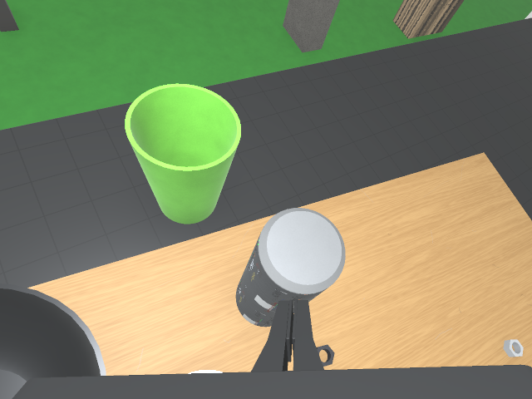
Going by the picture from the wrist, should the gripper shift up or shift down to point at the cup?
up
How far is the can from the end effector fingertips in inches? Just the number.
1.9
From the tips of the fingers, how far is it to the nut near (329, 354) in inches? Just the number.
7.1
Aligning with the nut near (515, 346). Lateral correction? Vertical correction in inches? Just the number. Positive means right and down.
[8.7, 7.3]
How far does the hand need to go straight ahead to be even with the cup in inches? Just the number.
7.1
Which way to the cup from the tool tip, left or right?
left
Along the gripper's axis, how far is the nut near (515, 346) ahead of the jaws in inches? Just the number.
6.1
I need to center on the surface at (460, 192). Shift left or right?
right
